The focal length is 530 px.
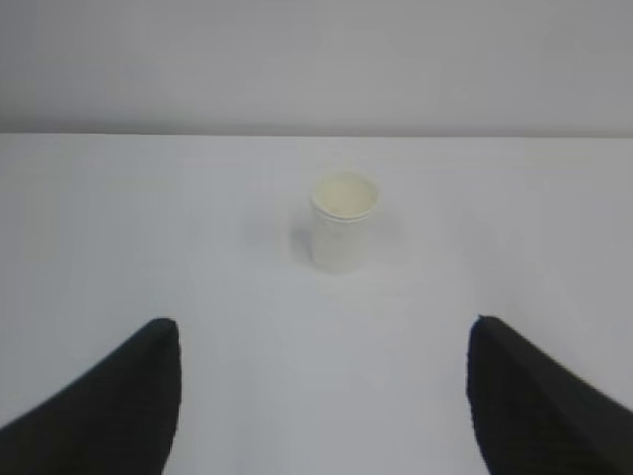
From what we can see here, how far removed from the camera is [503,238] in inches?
24.38

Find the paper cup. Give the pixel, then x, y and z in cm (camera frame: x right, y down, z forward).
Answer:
[342, 223], at (2.4, -1.3, 49.8)

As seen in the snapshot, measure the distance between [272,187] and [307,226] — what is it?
3.15 inches

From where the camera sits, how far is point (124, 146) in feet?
2.290

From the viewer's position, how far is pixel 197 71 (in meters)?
0.685

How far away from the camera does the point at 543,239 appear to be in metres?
0.622

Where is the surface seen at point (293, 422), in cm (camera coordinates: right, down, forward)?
(-1.8, 14.6, 43.3)

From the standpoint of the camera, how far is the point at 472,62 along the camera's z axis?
2.308 feet

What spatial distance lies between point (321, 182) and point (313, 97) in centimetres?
23.9

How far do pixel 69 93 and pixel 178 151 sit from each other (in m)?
0.161

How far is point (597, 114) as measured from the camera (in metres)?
0.786

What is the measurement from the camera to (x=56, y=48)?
64.9 cm

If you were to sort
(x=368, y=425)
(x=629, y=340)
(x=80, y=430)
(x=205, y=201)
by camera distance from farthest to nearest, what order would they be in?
(x=205, y=201) → (x=629, y=340) → (x=368, y=425) → (x=80, y=430)

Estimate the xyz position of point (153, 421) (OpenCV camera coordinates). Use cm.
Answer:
(-2.9, 3.3, 9.8)

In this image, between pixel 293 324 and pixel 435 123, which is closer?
pixel 293 324

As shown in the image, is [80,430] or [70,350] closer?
[80,430]

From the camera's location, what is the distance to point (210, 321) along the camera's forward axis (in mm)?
500

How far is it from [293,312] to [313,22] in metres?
0.357
